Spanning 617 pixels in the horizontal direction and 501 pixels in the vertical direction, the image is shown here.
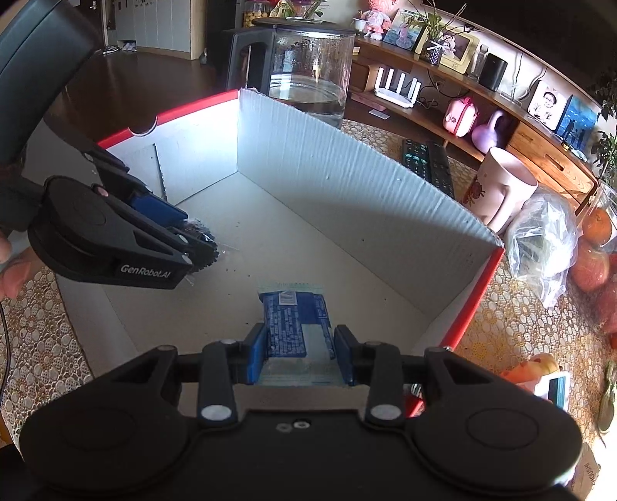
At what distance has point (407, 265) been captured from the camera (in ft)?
0.739

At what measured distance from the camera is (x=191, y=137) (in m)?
0.246

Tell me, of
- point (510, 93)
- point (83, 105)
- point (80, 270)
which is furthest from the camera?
point (83, 105)

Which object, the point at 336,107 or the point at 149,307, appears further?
the point at 336,107

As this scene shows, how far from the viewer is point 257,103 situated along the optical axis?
0.246 m

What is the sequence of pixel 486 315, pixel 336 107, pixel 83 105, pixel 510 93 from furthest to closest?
pixel 83 105
pixel 510 93
pixel 336 107
pixel 486 315

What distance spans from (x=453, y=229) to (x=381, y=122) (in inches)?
63.41

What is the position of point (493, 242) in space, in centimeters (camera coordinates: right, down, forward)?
(12.3, -1.4, 15.6)

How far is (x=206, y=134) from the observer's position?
258 millimetres

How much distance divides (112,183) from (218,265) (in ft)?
0.392

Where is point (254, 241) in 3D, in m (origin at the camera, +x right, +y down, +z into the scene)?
(-0.046, -0.021, 0.269)

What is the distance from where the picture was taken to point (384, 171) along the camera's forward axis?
0.195m

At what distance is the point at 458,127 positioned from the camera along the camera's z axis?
3.945 ft

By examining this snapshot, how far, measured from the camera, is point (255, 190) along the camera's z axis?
0.312 m

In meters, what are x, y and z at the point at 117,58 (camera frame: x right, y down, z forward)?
(-2.482, -2.748, 2.495)

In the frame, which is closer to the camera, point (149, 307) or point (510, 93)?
point (149, 307)

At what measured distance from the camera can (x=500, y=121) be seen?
3.473 feet

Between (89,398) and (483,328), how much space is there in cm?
30.5

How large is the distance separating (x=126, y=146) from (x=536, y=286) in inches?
18.51

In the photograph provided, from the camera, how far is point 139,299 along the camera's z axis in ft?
0.714

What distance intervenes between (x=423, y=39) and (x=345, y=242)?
5.609ft

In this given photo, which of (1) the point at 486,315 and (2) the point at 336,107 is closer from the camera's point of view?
(1) the point at 486,315

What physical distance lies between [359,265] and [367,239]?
0.031 meters
